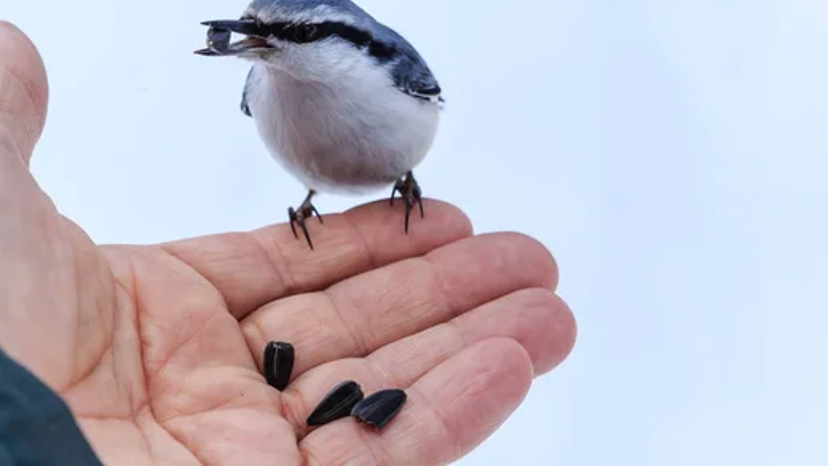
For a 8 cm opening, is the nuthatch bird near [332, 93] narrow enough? Yes.
